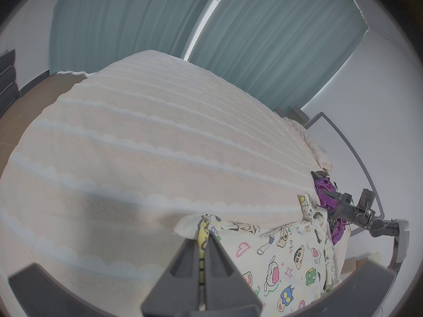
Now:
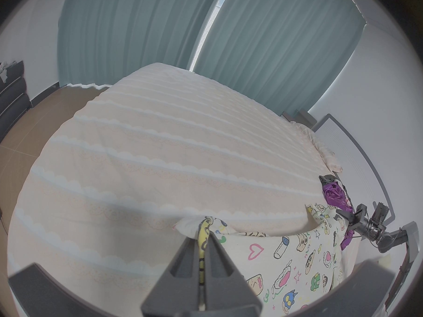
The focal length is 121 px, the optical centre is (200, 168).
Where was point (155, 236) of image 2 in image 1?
[141, 232]
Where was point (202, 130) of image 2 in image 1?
[195, 116]
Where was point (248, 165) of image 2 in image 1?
[243, 155]
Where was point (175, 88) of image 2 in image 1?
[168, 74]
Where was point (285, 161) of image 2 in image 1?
[280, 155]
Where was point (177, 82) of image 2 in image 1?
[170, 69]
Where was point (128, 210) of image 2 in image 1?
[109, 200]
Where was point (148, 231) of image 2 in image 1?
[132, 225]
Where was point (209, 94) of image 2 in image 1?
[203, 83]
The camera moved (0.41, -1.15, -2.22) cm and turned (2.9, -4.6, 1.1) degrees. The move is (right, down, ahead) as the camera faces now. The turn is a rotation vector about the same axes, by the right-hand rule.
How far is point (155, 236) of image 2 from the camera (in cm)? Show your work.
In image 1: (141, 232)
Lens distortion: too large to triangulate
Depth ≈ 13.0 cm
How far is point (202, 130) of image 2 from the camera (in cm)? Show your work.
In image 1: (195, 116)
Lens distortion: small
With the camera's turn undone = (195, 116) rotated by (-2.9, 4.6, -1.1) degrees = (204, 123)
Shift in y = 123 - 130 = -7 px, too small to triangulate
Depth ≈ 30.4 cm
